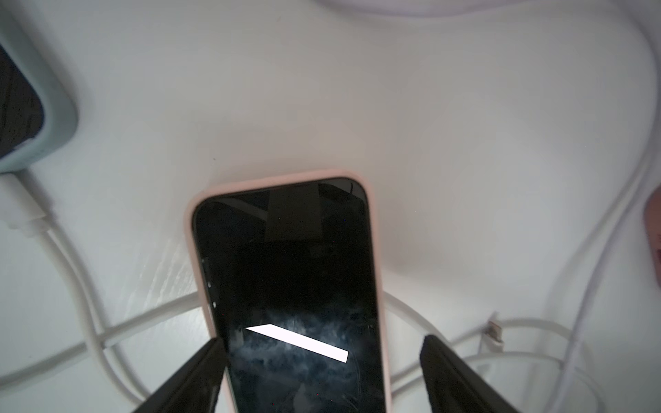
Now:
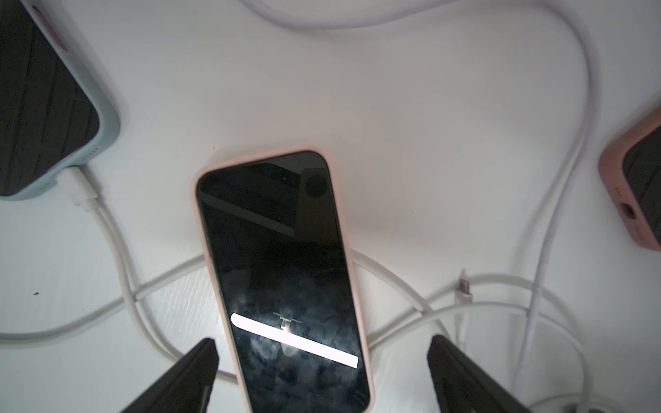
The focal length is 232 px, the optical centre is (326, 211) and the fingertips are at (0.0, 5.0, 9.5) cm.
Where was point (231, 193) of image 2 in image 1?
[235, 226]
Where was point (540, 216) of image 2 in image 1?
[582, 257]
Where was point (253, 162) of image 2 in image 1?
[271, 187]
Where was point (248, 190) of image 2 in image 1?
[257, 222]
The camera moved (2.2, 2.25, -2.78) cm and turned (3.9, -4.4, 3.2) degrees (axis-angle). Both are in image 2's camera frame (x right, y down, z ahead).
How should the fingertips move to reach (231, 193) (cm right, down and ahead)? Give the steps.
In image 1: (235, 226)
Lens distortion: small
Without the rotation = (235, 226) rotated by (-3.9, 4.4, -3.2) degrees = (256, 246)
Disparity in y = 246 - 193 = 53 px
Pixels from centre = 246 - 211 = 35 px
Depth = (focal length · move down - pixels from centre · move ahead) / disparity = (232 · 2.25 - 35 · (-2.78)) / 53 = (522 - (-97.3)) / 53 = 619.3 / 53 = 11.7 cm
Right of the camera = (x - centre x) · depth / focal length = (231 - 326) · 11.7 / 232 = -4.8 cm
Down from the camera = (y - centre y) · depth / focal length = (193 - 211) · 11.7 / 232 = -0.9 cm
From the fingertips = (right, down, depth) - fingertips = (-4.8, -0.9, 11.7) - (0.0, 5.0, 9.5) = (-4.8, -5.9, 2.2) cm
Is that point where the fingertips would close? no
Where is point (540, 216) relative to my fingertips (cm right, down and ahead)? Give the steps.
In image 1: (582, 257)
Lens distortion: small
Without the rotation = (582, 257) rotated by (-3.9, 4.4, -3.2) degrees = (633, 262)
Disparity in x = 633 - 540 = 93 px
Pixels from centre = 633 - 326 = 307 px
Depth = (focal length · move right - pixels from centre · move ahead) / disparity = (232 · 2.2 - 307 · (-2.78)) / 93 = (510.4 - (-853.46)) / 93 = 1363.86 / 93 = 14.7 cm
Right of the camera = (x - centre x) · depth / focal length = (540 - 326) · 14.7 / 232 = 13.6 cm
Down from the camera = (y - centre y) · depth / focal length = (216 - 211) · 14.7 / 232 = 0.3 cm
From the fingertips = (right, down, depth) - fingertips = (13.6, 0.3, 14.7) - (0.0, 5.0, 9.5) = (13.6, -4.7, 5.2) cm
Is that point where the fingertips would close? no
